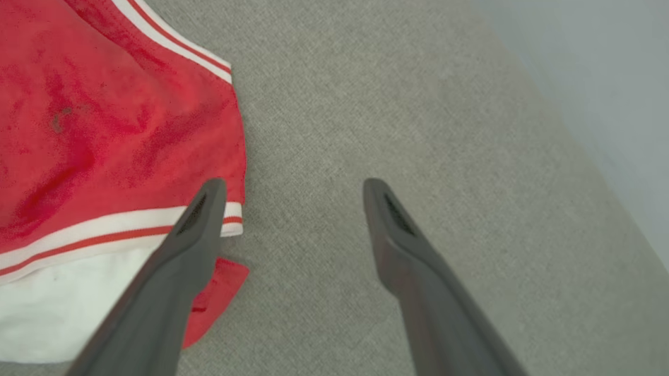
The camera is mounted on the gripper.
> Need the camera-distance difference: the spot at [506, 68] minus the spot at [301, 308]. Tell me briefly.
Around 82 mm, I think.
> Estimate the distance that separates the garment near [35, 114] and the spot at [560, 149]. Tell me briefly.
roughly 374 mm
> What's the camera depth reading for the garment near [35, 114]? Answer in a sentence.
The depth is 136 mm.
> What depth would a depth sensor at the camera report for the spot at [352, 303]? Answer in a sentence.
I'd say 228 mm.
